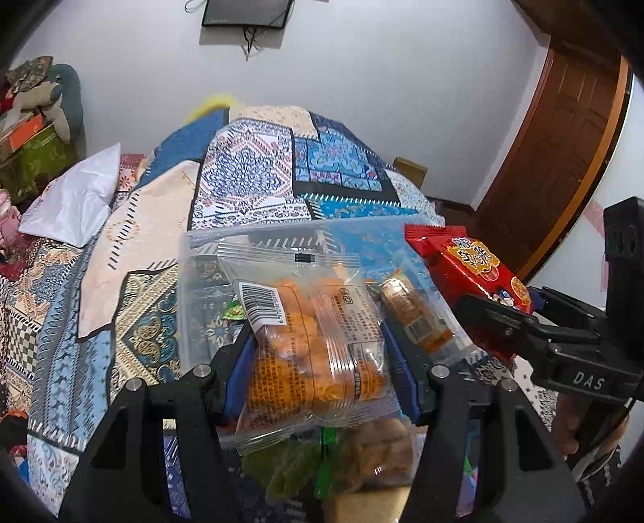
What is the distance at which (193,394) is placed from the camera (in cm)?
6.1

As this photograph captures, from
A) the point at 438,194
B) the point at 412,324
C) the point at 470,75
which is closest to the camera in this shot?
the point at 412,324

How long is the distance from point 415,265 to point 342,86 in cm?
122.2

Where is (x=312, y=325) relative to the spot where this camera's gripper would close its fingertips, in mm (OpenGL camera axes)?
(-4, 7, 28)

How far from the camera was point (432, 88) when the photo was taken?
1.14m

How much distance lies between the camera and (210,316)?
21.0cm

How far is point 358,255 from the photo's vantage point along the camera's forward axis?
0.30 m

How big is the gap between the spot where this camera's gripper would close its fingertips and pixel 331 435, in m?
0.09

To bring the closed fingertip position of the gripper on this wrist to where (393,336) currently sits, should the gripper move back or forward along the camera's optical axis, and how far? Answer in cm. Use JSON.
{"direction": "back", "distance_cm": 3.4}

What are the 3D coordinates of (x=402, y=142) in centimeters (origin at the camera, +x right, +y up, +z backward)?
(51.3, 75.9, -141.4)

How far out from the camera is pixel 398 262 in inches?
12.17

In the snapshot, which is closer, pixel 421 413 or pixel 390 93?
pixel 421 413

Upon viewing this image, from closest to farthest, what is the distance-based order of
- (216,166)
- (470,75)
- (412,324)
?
(412,324) < (216,166) < (470,75)

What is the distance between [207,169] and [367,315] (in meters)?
0.38

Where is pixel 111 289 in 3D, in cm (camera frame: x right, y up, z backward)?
(-23.7, -3.3, -20.1)

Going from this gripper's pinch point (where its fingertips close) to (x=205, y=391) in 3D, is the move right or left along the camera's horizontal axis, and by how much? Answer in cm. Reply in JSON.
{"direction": "left", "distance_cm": 3.8}

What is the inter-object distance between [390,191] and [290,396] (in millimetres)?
495

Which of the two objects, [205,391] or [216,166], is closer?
[205,391]

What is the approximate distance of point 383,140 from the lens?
1.38 meters

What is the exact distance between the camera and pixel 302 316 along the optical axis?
0.341 feet

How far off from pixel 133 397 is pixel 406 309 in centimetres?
22.8

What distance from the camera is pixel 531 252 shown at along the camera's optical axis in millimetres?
1324

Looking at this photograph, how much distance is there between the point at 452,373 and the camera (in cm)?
6.9

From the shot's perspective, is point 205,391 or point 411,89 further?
point 411,89

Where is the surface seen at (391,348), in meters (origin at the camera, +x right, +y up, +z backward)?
(0.028, -0.036, -0.095)

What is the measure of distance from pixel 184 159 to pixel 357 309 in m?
0.40

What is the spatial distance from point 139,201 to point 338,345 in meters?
0.37
